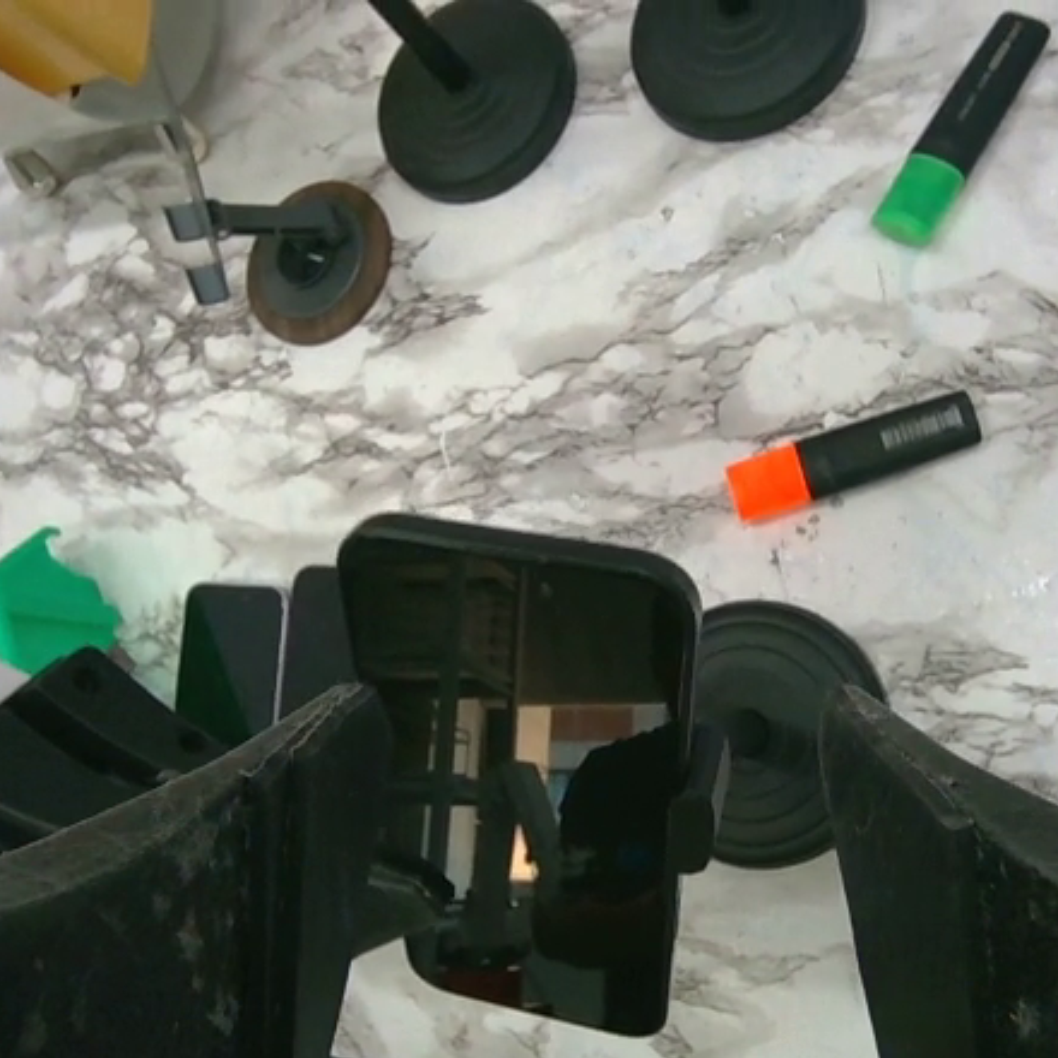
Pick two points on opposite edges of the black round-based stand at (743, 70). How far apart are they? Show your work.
Actual size ≈ 10.2 cm
Opposite edges: (636, 70), (847, 70)
Size in pixels = 847 - 636 = 211 px
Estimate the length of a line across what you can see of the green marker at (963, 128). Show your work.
Actual size ≈ 2.5 cm
Opposite edges: (937, 113), (986, 142)
Size in pixels = sqrt((986 - 937)^2 + (142 - 113)^2) = 57 px
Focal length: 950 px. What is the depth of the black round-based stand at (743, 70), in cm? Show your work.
Depth = focal length * actual size / size in pixels = 950 * 10.2 / 211 = 45.9 cm
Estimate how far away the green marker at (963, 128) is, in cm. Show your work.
Depth = focal length * actual size / size in pixels = 950 * 2.5 / 57 = 41.7 cm
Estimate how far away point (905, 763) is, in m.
0.10
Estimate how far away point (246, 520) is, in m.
0.52
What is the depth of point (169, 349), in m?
0.56
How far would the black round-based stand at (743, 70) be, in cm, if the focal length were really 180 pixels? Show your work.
Depth = focal length * actual size / size in pixels = 180 * 10.2 / 211 = 8.7 cm
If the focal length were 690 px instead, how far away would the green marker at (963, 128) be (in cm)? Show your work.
Depth = focal length * actual size / size in pixels = 690 * 2.5 / 57 = 30.3 cm
